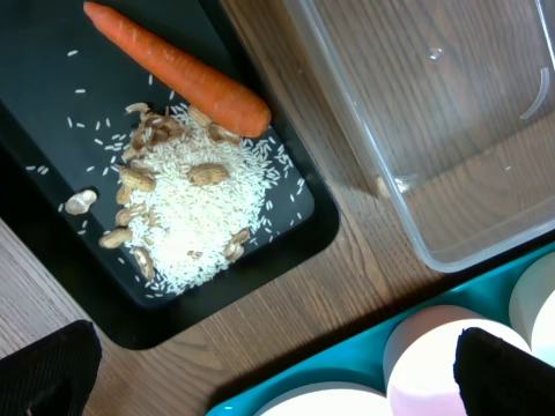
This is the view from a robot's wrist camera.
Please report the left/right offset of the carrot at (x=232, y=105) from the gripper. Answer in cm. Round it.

My estimate is 3 cm left.

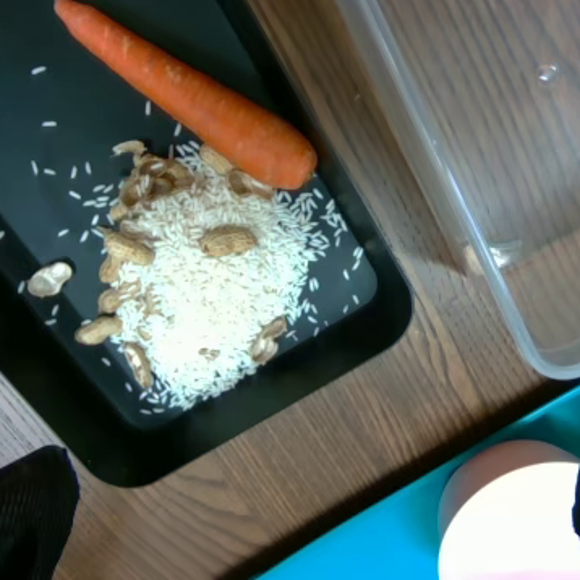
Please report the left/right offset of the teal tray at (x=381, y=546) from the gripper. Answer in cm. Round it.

My estimate is 4 cm right.

